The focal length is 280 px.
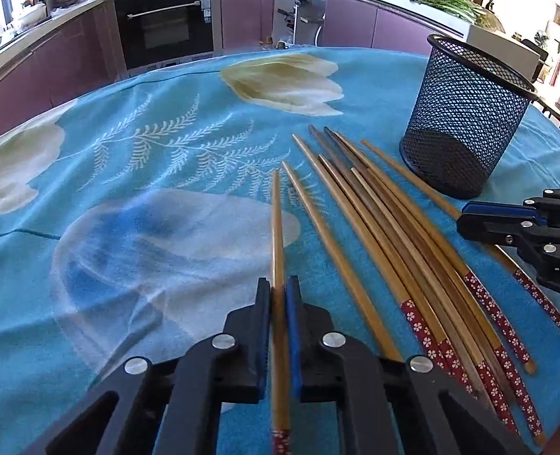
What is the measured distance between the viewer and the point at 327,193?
17.7 centimetres

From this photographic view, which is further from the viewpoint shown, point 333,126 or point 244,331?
point 333,126

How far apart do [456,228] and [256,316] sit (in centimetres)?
14.7

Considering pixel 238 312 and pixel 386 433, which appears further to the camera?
pixel 238 312

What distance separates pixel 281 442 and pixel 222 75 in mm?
293

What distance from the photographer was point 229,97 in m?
0.239

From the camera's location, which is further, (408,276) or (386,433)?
(408,276)

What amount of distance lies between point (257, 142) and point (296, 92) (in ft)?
0.301

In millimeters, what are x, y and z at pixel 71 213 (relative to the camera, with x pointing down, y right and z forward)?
(-8, -140, 153)

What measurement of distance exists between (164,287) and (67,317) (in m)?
0.060

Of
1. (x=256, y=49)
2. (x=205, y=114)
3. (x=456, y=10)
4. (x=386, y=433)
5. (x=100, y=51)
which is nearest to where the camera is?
(x=386, y=433)

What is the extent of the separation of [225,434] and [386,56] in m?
0.432

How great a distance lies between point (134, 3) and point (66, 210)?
7.429 feet

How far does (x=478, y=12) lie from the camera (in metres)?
0.499

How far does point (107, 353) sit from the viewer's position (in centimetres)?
10.7

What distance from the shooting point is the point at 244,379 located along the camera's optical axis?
2.73 inches

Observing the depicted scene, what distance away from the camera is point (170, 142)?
0.201m

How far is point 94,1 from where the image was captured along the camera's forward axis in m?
1.099

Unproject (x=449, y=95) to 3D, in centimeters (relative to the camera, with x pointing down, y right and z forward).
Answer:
(-8.3, 10.9, 14.3)

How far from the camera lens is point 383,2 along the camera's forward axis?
0.735 meters

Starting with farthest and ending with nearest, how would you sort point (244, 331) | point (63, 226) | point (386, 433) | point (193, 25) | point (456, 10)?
point (193, 25) > point (456, 10) > point (63, 226) > point (244, 331) > point (386, 433)

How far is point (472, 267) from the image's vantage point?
146mm

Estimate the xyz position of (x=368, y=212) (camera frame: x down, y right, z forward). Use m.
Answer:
(-0.009, 0.053, 0.165)
